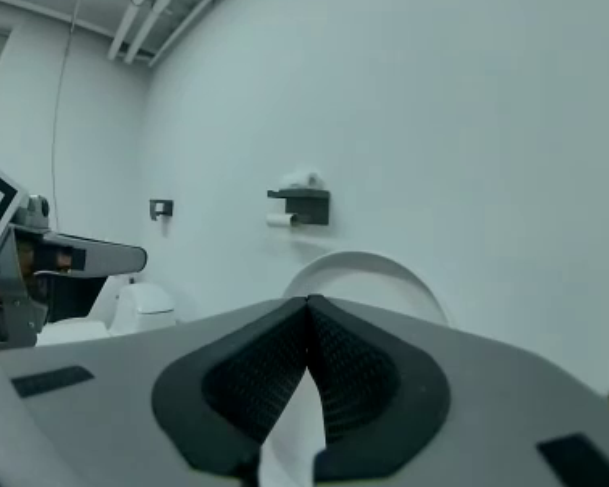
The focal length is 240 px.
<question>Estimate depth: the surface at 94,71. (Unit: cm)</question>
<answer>around 149.6 centimetres</answer>
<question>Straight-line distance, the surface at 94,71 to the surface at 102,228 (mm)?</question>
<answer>around 1503 millimetres</answer>
